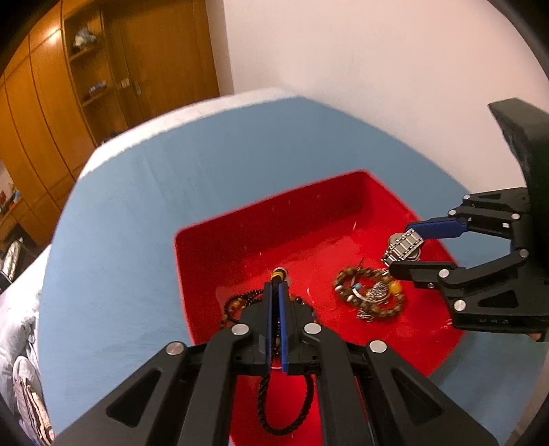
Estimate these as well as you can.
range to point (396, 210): 0.225 m
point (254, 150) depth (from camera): 0.435 m
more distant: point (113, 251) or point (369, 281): Point (113, 251)
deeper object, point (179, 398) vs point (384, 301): Point (384, 301)
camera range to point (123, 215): 0.329 m
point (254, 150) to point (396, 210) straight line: 0.324 m
